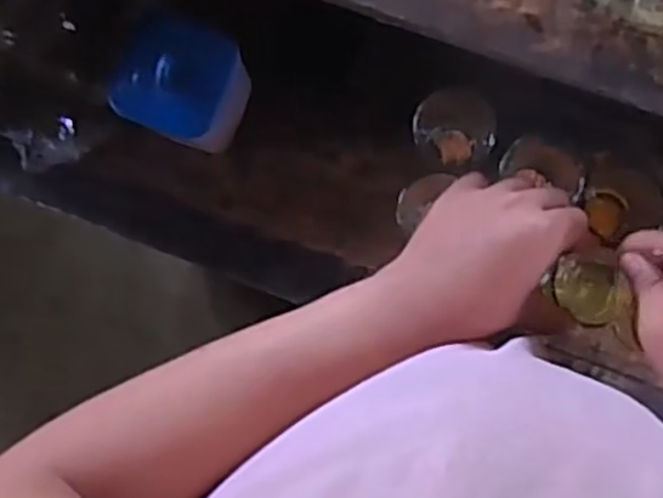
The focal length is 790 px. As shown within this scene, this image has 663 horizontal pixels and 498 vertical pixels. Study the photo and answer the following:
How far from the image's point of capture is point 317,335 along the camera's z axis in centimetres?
47.2

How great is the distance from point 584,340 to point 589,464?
302 mm

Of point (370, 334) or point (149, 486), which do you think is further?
point (370, 334)

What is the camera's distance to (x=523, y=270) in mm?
490

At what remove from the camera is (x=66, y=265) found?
5.370ft

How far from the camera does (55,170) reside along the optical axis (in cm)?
68.3

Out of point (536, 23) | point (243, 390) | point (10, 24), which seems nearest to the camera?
point (243, 390)

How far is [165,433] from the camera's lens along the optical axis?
43.4 cm

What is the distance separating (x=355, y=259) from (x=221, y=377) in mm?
220

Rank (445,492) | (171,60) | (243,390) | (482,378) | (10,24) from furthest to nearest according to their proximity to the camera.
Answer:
(10,24) > (171,60) > (243,390) > (482,378) > (445,492)

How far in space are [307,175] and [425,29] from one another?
0.181 meters

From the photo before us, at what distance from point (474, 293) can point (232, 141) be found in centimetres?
27.0

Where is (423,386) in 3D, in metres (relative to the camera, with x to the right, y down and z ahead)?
(0.048, 0.072, 0.409)

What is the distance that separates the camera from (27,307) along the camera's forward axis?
5.368ft

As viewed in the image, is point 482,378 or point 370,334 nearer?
point 482,378

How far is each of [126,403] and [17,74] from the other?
1.151 feet

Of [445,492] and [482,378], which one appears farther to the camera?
[482,378]

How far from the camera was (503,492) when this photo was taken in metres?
0.317

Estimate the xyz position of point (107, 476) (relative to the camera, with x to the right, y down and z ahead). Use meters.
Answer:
(-0.117, 0.120, 0.415)

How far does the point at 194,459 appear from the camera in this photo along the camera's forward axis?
1.418 ft

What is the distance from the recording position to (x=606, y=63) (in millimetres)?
504

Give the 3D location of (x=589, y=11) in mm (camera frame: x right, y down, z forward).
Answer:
(166, -152, 508)

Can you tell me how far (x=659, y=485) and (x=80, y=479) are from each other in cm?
28.6
